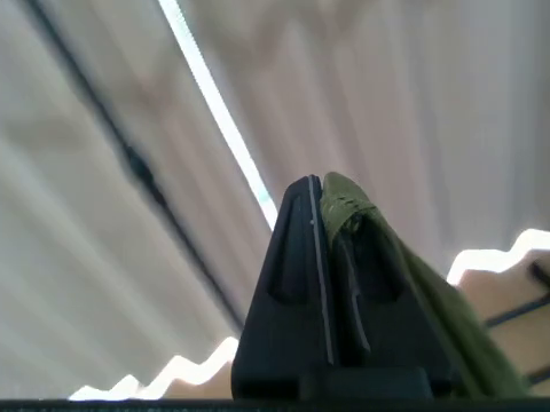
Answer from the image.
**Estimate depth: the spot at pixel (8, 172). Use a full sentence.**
The spot at pixel (8, 172) sits 77.2 cm from the camera.

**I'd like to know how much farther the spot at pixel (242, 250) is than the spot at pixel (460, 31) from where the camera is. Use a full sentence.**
From the viewpoint, the spot at pixel (242, 250) is farther than the spot at pixel (460, 31) by approximately 23.6 cm.

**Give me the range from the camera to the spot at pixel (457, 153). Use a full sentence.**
Along the camera's viewing axis, the spot at pixel (457, 153) is 87.9 cm out.

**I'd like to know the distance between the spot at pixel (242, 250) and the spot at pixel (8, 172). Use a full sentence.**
A string stretched from the spot at pixel (242, 250) to the spot at pixel (8, 172) would measure 52.2 cm.

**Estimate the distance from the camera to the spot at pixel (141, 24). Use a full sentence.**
The spot at pixel (141, 24) sits 66.2 cm from the camera.

